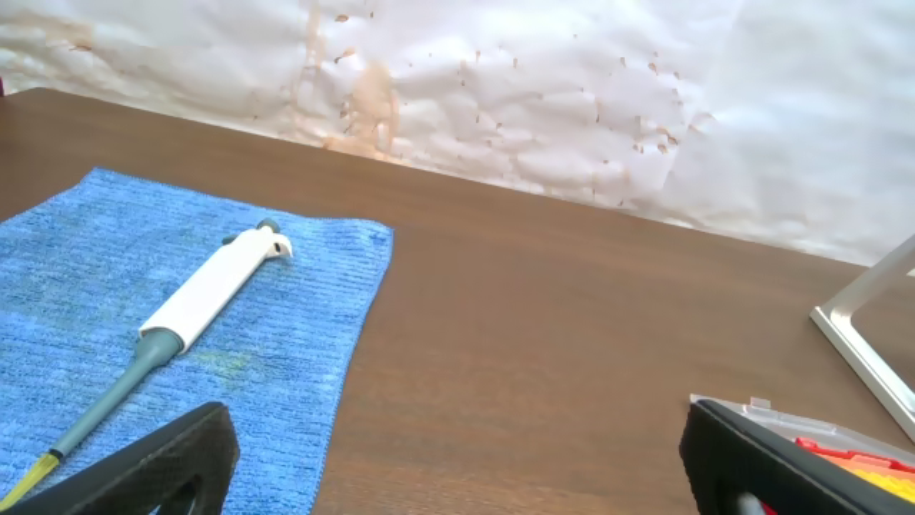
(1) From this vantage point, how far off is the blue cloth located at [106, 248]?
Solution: ~363mm.
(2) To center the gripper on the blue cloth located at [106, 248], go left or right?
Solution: Left.
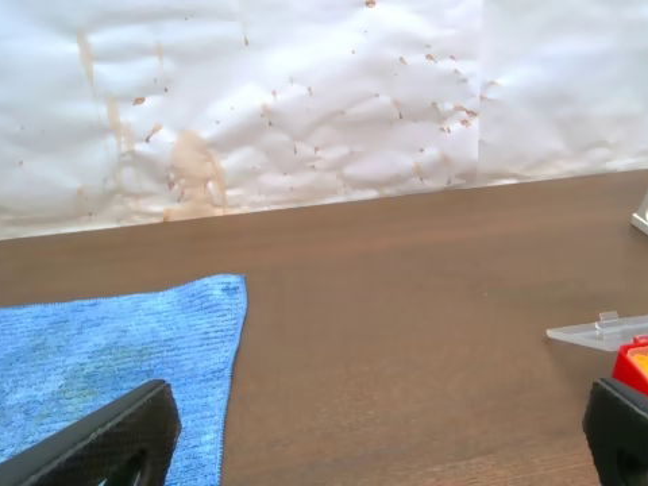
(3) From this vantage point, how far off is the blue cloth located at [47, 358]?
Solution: ~364mm.
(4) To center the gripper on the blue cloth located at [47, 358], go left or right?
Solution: Left.
